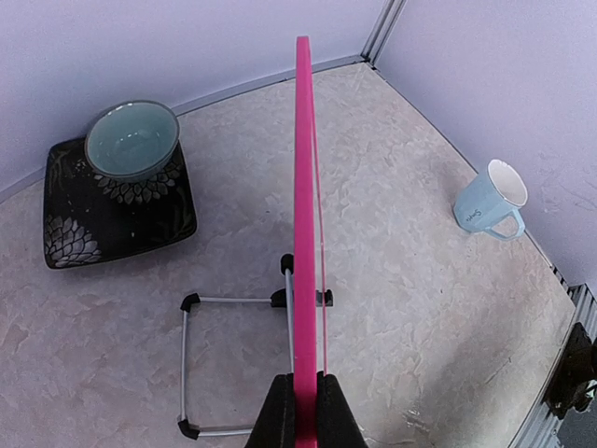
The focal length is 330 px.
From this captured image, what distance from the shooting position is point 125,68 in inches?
14.67

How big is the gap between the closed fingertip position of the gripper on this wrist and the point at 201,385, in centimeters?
26.6

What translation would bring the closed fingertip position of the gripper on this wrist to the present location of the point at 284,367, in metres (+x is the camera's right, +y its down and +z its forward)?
(-0.018, 0.106, 0.245)

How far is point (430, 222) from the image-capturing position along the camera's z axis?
19.19 inches

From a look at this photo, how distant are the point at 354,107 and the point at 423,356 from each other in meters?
0.433

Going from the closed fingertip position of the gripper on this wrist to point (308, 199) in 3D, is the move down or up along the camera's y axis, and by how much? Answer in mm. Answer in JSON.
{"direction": "up", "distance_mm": 59}

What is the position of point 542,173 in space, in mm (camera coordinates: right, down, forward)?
(488, -104, 532)

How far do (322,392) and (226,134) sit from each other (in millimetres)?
445

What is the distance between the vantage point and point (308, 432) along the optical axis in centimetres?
7.4

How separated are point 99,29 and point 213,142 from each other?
0.757ft

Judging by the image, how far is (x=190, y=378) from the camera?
31.0 centimetres

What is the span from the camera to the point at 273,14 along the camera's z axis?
457 millimetres

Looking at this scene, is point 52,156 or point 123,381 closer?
point 123,381

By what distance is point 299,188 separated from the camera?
0.107 metres

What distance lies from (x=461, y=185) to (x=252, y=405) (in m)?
0.496

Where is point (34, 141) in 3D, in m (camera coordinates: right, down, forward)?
(-0.370, -0.116, 0.345)

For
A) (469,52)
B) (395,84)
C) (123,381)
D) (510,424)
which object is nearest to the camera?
(123,381)

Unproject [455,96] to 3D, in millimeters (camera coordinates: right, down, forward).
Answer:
(333, -273, 614)

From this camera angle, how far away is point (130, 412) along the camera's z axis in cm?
27.4

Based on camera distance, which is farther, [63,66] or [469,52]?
[469,52]

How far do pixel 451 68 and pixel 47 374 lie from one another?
33.01 inches

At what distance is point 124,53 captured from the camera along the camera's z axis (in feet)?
1.156

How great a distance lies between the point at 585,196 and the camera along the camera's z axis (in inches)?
18.54

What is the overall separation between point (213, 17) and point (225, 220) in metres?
0.292

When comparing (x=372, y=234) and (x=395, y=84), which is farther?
(x=395, y=84)

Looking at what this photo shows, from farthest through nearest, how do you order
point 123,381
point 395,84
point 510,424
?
point 395,84 > point 510,424 > point 123,381

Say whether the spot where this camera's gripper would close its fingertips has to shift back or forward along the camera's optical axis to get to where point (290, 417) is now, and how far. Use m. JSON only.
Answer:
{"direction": "back", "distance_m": 0.023}
